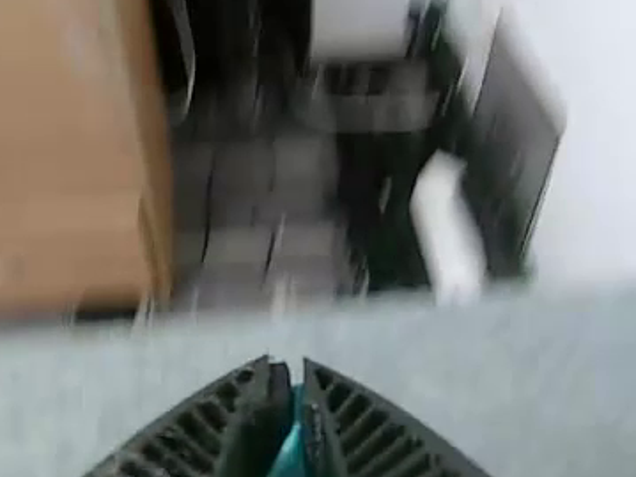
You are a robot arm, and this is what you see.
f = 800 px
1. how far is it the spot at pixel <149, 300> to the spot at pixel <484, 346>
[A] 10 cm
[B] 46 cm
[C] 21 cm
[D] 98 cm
D
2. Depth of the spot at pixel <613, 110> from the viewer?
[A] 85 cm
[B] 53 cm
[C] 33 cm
A
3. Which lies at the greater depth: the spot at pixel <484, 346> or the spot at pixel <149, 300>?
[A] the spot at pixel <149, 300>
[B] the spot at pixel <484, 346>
A
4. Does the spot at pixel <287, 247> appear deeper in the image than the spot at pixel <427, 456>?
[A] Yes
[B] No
A
